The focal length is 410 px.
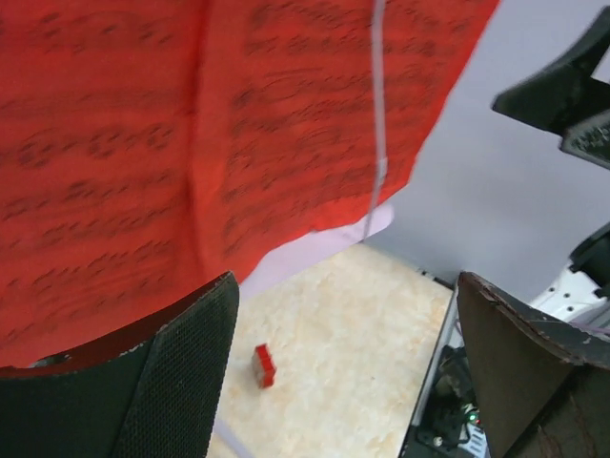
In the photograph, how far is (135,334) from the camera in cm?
9.4

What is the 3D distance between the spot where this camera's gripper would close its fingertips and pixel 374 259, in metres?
0.777

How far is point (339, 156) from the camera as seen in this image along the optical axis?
27.1cm

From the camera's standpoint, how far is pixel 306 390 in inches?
26.98

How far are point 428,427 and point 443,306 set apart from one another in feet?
0.873

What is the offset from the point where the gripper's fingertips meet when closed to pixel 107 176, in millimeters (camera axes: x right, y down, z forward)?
(-91, -39, 17)

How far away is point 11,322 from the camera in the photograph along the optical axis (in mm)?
178

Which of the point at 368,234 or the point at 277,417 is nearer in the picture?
the point at 368,234

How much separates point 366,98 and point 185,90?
122mm

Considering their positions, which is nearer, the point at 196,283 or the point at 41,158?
the point at 41,158

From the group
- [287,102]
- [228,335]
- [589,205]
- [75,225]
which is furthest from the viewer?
[589,205]

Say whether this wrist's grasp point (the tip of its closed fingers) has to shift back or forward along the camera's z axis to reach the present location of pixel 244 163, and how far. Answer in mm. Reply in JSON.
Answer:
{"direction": "forward", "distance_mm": 63}

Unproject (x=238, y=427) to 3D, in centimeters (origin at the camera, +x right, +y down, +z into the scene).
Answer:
(-9.8, 30.0, 63.2)

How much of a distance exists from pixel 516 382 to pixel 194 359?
8.0 centimetres

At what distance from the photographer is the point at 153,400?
8.7 centimetres

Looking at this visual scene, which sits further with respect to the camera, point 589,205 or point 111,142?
point 589,205

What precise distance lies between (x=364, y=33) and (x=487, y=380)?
0.173m

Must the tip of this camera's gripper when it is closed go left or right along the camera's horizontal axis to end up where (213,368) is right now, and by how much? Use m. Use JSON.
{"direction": "left", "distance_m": 0.042}

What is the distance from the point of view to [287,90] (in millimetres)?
198

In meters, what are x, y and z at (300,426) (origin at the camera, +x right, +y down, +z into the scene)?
(-0.005, 0.309, 0.645)

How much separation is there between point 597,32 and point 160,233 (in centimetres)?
34.0

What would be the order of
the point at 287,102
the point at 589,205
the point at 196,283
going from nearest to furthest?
1. the point at 287,102
2. the point at 196,283
3. the point at 589,205

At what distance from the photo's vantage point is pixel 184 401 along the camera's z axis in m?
0.103

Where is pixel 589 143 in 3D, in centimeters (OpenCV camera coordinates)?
(17.4, -5.2, 23.4)

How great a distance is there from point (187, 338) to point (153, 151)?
93 millimetres

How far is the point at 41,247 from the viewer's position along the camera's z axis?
0.166m

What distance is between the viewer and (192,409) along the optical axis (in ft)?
0.352
